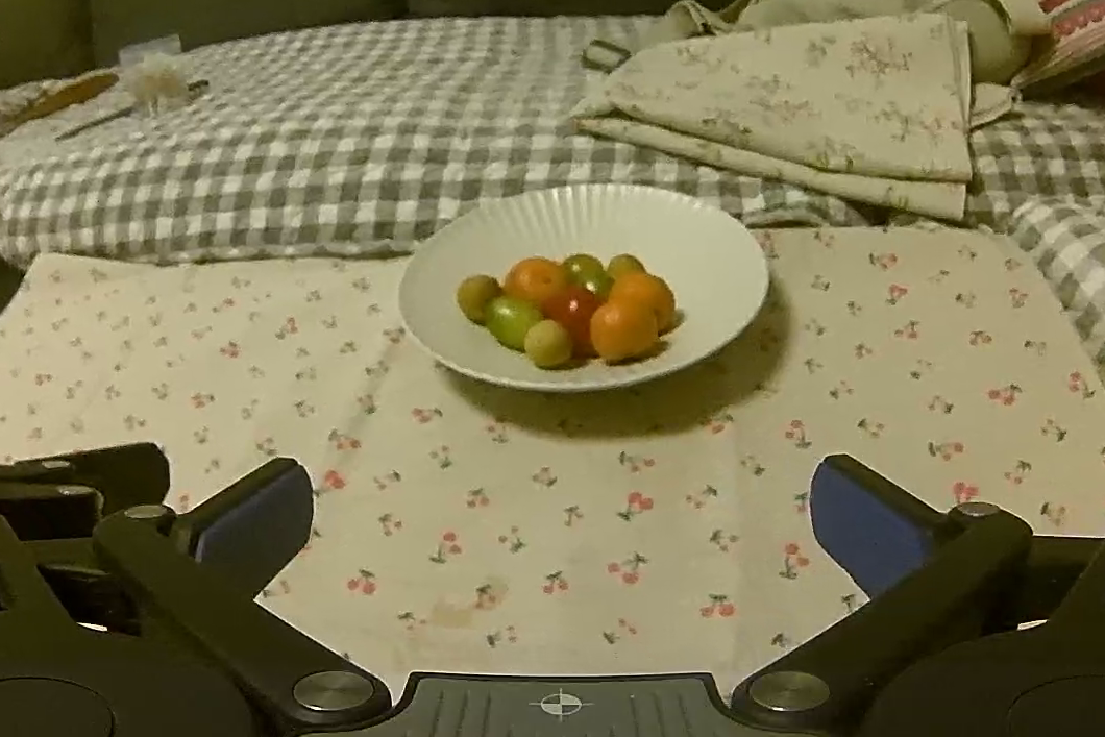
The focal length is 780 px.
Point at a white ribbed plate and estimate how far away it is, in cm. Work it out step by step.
Pixel: (686, 240)
Opposite edges: (400, 311), (766, 265)
Apparent span = sqrt((766 - 400)**2 + (311 - 265)**2) = 369 px
Actual span ~ 21.0 cm
Depth = focal length * actual span / apparent span = 780 * 21.0 / 369 = 44.4 cm
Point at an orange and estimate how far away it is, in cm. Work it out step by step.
Pixel: (622, 329)
Opposite edges: (589, 329), (658, 329)
Apparent span = 658 - 589 = 69 px
Actual span ~ 3.5 cm
Depth = focal length * actual span / apparent span = 780 * 3.5 / 69 = 39.6 cm
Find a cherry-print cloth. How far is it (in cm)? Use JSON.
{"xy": [500, 532], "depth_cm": 34.1}
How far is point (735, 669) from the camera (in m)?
0.264
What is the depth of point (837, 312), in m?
0.444
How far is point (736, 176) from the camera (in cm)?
53.5
